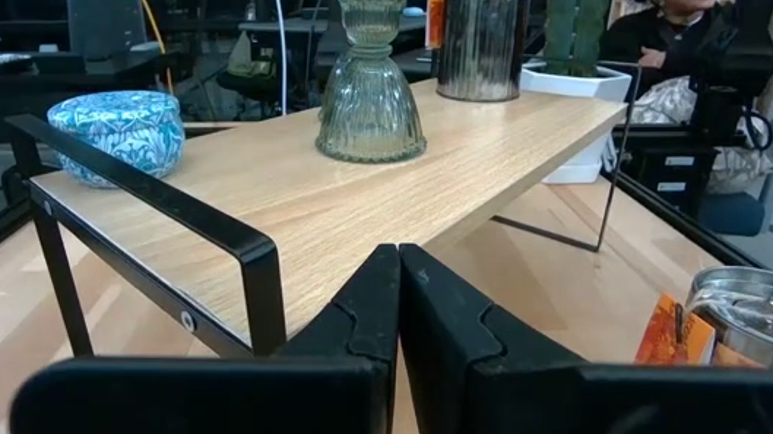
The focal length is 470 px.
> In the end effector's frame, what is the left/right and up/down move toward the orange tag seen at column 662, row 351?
15.2 cm right and 11.1 cm down.
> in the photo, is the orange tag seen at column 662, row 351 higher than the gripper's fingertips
No.
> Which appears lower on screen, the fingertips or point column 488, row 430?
Point column 488, row 430.
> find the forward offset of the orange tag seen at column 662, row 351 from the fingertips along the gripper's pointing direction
10.3 cm.
